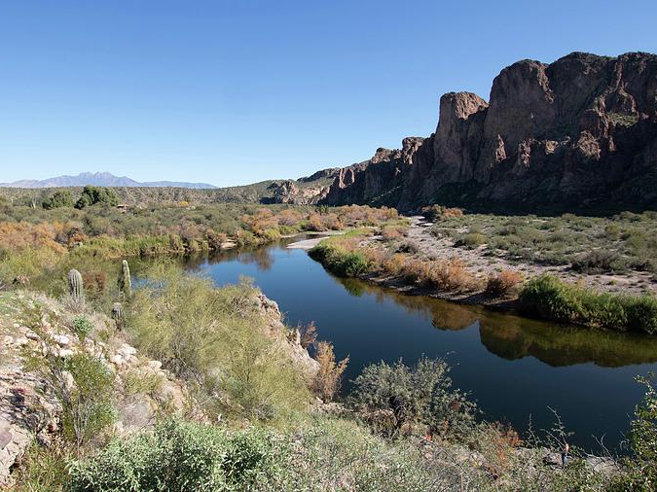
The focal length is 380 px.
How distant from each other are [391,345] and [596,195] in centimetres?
5668

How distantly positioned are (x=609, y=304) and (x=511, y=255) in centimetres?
1257

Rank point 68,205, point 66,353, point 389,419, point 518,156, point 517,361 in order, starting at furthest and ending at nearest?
point 518,156 > point 68,205 > point 517,361 > point 389,419 > point 66,353

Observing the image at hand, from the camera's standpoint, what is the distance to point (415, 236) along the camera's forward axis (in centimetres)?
4702

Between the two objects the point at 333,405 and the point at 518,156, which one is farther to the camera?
the point at 518,156

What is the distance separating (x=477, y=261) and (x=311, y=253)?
58.8 feet

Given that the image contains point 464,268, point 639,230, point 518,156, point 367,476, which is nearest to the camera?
point 367,476

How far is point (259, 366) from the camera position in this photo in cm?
953

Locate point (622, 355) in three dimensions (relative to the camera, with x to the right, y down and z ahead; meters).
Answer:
(11.98, 4.53, 16.81)

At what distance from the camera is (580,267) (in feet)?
84.3

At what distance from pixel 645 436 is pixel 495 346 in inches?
547

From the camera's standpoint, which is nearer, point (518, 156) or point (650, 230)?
point (650, 230)

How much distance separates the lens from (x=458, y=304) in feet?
78.0

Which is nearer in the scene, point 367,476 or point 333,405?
point 367,476

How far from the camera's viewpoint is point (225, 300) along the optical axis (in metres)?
14.5

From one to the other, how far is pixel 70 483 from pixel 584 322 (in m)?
22.1

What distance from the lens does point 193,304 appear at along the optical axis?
12053 mm

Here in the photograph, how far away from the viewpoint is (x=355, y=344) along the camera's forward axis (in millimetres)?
17684

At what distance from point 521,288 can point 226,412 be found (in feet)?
65.6

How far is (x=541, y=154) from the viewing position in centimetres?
7012

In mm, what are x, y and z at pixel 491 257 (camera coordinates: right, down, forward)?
(13034, 937, 32127)

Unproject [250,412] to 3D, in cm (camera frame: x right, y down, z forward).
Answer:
(-186, 392, 865)

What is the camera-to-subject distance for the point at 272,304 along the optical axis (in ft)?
54.8
